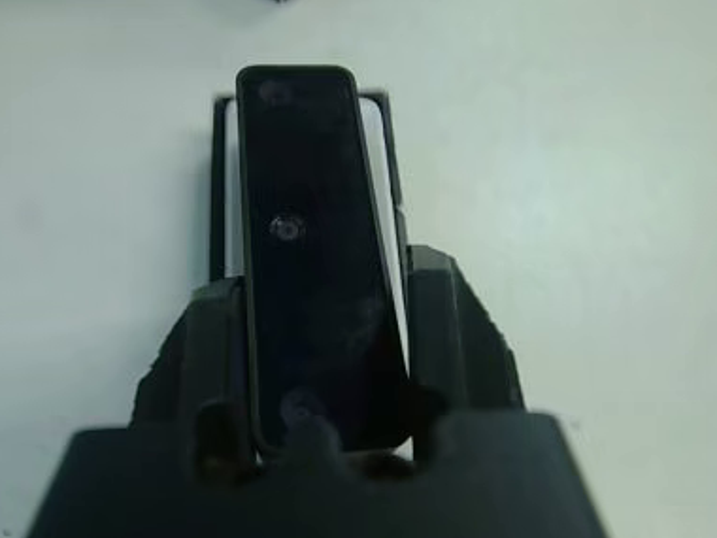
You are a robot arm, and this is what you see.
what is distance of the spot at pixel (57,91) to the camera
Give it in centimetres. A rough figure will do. 18 cm
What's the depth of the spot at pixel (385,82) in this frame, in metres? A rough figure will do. 0.19 m
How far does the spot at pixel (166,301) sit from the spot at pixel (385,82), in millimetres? 101 mm
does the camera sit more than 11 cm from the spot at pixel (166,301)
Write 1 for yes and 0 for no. 1
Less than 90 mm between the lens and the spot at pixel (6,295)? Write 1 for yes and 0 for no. 0
